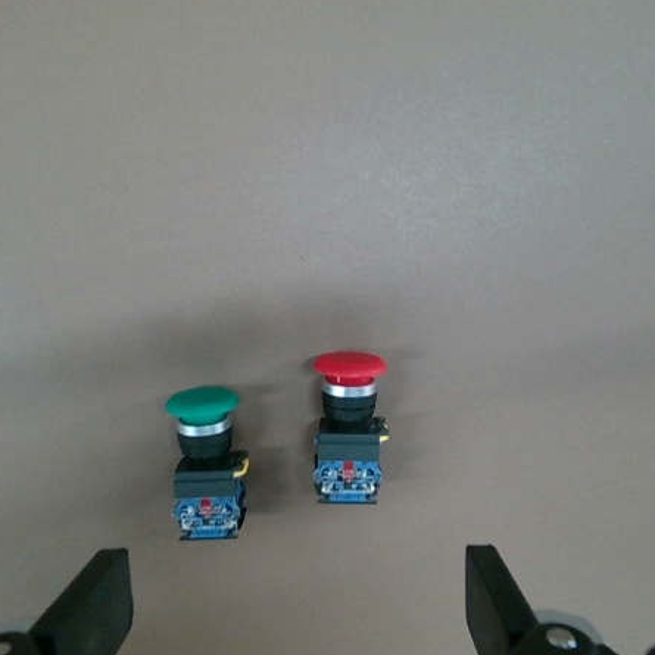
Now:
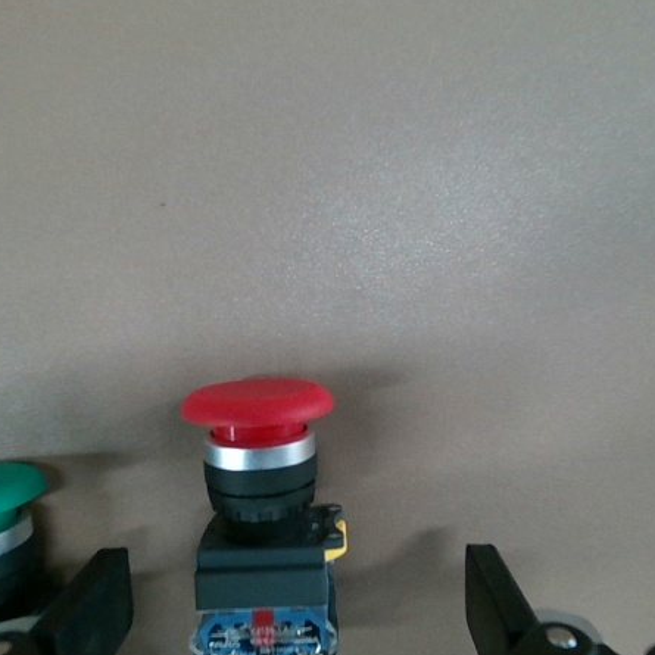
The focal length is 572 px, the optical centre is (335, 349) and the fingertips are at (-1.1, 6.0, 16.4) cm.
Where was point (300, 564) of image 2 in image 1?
[367, 442]
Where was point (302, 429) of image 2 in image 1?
[371, 379]
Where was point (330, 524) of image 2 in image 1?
[381, 425]
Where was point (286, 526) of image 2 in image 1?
[361, 424]
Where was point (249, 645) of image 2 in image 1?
[341, 478]
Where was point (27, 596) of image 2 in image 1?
[227, 454]
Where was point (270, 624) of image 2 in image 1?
[351, 469]
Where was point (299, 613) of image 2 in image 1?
[365, 464]
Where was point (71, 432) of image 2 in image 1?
[247, 373]
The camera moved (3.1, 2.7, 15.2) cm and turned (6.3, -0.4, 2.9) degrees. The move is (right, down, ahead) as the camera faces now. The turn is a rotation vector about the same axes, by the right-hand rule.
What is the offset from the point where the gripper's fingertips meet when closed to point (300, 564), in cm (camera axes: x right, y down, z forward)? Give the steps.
Match in image 1: (367, 442)
Lens distortion: small
Corrected for the turn = (367, 442) rotated by (-6.3, 0.4, -2.9) degrees = (378, 506)
Parallax in x = 378 − 300 = 78 px
Pixels from centre = 378 − 335 = 43 px
Depth = (focal length × move right − pixels from centre × move ahead) ÷ parallax = (572 × 3.1 − 43 × 15.2) ÷ 78 = (1773.2 − 653.6) ÷ 78 = 1119.6 ÷ 78 = 14.4 cm
Right of the camera = (x − centre x) × depth ÷ focal length = (300 − 335) × 14.4 ÷ 572 = -0.9 cm
Down from the camera = (y − centre y) × depth ÷ focal length = (564 − 349) × 14.4 ÷ 572 = 5.4 cm
From the fingertips = (right, down, depth) − fingertips = (-0.9, 5.4, 14.4) − (-1.1, 6.0, 16.4) = (0.2, -0.6, -2.0) cm
Would the fingertips close on that exact spot? yes
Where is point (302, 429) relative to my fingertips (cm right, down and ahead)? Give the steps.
Match in image 1: (371, 379)
Lens distortion: small
Corrected for the turn = (371, 379) rotated by (-6.3, 0.4, -2.9) degrees = (379, 441)
Parallax in x = 379 − 302 = 77 px
Pixels from centre = 379 − 335 = 44 px
Depth = (focal length × move right − pixels from centre × move ahead) ÷ parallax = (572 × 3.1 − 44 × 15.2) ÷ 77 = (1773.2 − 668.8) ÷ 77 = 1104.4 ÷ 77 = 14.3 cm
Right of the camera = (x − centre x) × depth ÷ focal length = (302 − 335) × 14.3 ÷ 572 = -0.8 cm
Down from the camera = (y − centre y) × depth ÷ focal length = (429 − 349) × 14.3 ÷ 572 = 2.0 cm
From the fingertips = (right, down, depth) − fingertips = (-0.8, 2.0, 14.3) − (-1.1, 6.0, 16.4) = (0.3, -4.0, -2.1) cm
Would the fingertips close on that exact spot? no
